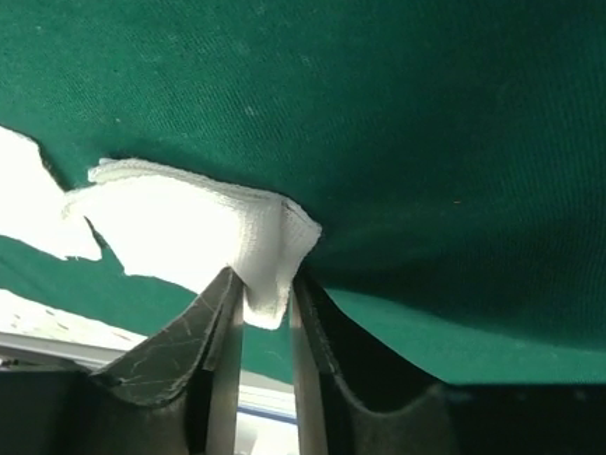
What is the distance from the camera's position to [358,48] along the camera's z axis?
70mm

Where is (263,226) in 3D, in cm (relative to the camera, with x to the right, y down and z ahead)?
(-0.8, 0.0, 11.3)

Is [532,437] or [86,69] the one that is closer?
[532,437]

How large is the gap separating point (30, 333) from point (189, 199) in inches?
16.15

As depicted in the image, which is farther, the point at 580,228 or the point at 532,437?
the point at 580,228

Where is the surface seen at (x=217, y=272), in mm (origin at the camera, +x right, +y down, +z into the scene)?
(-23, 12, 146)

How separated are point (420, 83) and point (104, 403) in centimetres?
5.6

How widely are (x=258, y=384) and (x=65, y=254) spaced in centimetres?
15.8

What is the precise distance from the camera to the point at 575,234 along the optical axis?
92mm

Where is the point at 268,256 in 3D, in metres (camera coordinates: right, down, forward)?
(-0.008, 0.006, 0.123)

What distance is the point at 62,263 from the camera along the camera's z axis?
20.3 centimetres

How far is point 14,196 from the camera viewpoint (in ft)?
0.50

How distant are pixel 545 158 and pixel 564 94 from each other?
0.01 m

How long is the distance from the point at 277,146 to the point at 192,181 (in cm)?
2.5

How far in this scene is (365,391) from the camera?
72 mm

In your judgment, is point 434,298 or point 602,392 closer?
point 602,392

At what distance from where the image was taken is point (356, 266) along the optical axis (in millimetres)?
127

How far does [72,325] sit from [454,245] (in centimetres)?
29.6

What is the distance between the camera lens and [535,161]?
0.08m

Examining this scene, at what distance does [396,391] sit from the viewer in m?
0.07

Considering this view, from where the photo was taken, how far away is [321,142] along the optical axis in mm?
89

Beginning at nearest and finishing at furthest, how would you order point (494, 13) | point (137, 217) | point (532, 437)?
point (532, 437)
point (494, 13)
point (137, 217)

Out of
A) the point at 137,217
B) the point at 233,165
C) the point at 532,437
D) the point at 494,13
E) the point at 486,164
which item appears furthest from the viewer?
the point at 137,217
